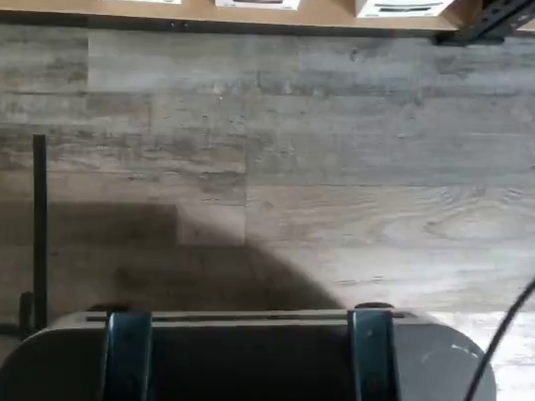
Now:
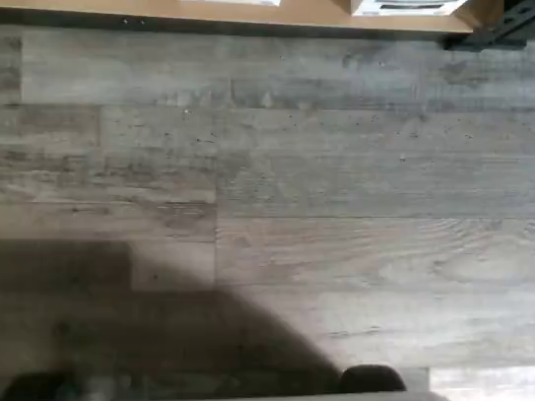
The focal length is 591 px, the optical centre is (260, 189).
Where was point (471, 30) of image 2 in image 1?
[456, 28]
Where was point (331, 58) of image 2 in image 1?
[341, 53]
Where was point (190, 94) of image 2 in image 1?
[224, 83]
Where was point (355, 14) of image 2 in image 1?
[358, 16]
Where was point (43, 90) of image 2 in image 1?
[106, 81]
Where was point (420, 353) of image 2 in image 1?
[416, 298]
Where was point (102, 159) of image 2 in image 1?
[153, 137]
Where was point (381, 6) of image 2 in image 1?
[380, 9]
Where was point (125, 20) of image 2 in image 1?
[172, 23]
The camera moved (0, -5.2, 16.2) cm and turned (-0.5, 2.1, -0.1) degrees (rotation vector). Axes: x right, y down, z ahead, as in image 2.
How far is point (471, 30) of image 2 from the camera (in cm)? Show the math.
Match in image 1: (456, 28)
Lens distortion: small
Corrected for the turn = (456, 28) rotated by (0.5, -2.1, 0.1) degrees = (433, 25)
Parallax in x = 433 - 471 = -38 px
Pixels from centre = 433 - 260 = 173 px
Depth = (focal length · move right - pixels from centre · move ahead) / parallax = (591 · 0 - 173 · 16.2) / (-38) = (0 - 2802.6) / (-38) = -2802.6 / (-38) = 73.8 cm
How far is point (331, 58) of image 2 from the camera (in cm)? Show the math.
Match in image 1: (341, 53)
Lens distortion: small
Corrected for the turn = (341, 53) rotated by (0.5, -2.1, 0.1) degrees = (319, 48)
Parallax in x = 319 - 331 = -12 px
Pixels from centre = 319 - 260 = 59 px
Depth = (focal length · move right - pixels from centre · move ahead) / parallax = (591 · 0 - 59 · 16.2) / (-12) = (0 - 955.8) / (-12) = -955.8 / (-12) = 79.6 cm
